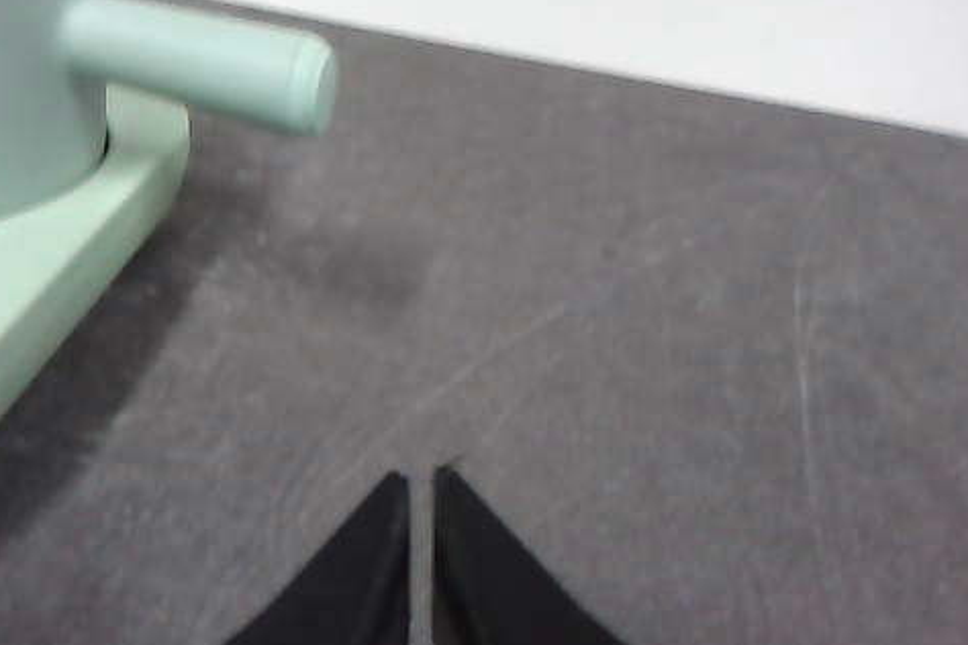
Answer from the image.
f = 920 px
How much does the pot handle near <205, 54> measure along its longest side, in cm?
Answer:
8.6 cm
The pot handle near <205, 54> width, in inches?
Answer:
1.2 in
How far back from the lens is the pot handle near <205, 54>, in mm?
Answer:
281 mm
